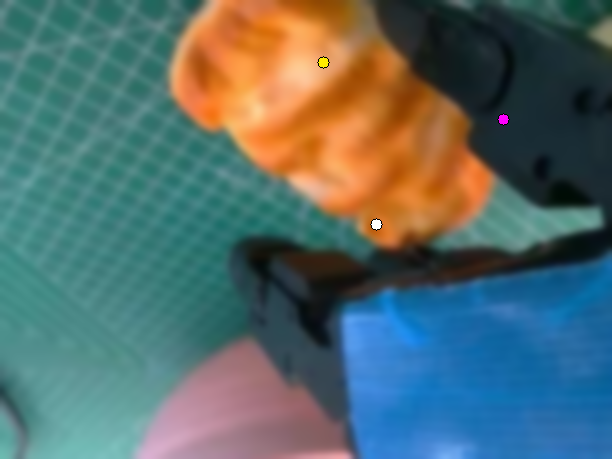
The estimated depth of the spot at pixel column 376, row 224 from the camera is 0.16 meters.
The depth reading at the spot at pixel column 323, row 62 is 0.13 meters.
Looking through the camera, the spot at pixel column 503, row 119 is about 0.09 meters away.
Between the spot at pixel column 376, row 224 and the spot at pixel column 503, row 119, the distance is 0.08 meters.
